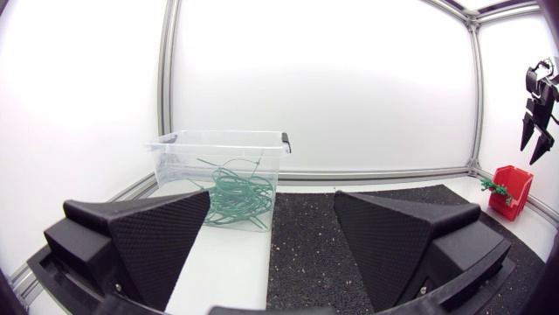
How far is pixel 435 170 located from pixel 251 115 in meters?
0.751

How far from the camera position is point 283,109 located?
606 millimetres

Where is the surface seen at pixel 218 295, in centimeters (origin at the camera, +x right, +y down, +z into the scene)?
(-7.1, 20.6, 20.3)

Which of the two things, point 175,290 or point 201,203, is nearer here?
point 201,203

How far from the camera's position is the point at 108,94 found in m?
0.340

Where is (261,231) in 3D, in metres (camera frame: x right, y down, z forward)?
(-0.019, 0.174, 0.362)

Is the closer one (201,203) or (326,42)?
(201,203)

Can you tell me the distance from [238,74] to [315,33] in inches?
11.12

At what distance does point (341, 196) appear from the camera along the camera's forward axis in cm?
9.7

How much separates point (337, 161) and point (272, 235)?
0.383 metres

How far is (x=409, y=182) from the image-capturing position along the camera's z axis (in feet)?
1.916

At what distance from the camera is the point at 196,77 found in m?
0.595

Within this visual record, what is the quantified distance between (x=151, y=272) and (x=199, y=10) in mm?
739

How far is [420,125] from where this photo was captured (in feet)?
1.942

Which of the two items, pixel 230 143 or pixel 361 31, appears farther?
pixel 361 31

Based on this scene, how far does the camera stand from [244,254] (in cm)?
29.6

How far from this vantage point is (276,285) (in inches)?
8.58
